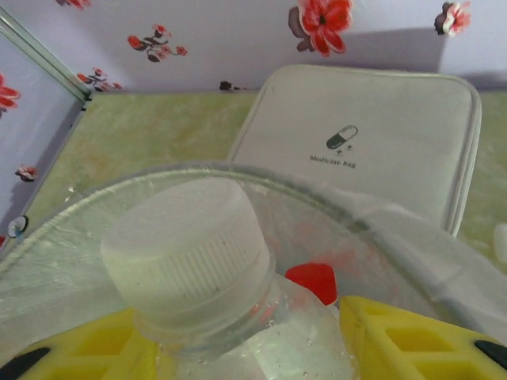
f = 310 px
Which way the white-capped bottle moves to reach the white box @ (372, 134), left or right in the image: right.
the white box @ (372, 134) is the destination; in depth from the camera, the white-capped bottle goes farther
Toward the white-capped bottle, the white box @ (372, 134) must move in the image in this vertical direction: down.
